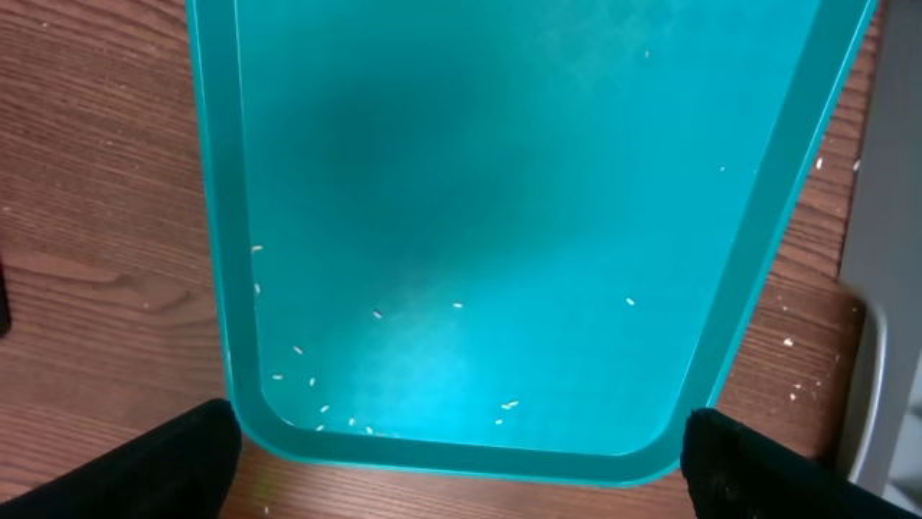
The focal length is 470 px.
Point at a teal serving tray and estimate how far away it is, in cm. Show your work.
Position in the image: (507, 170)
Edge pixels: (212, 242), (777, 242)
Size in pixels = 777 - 212 = 565 px
Real size ≈ 30.3 cm
Depth = focal length * real size / size in pixels = 470 * 30.3 / 565 = 25.2 cm
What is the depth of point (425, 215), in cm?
25.7
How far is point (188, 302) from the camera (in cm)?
28.3
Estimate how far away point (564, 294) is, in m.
0.275
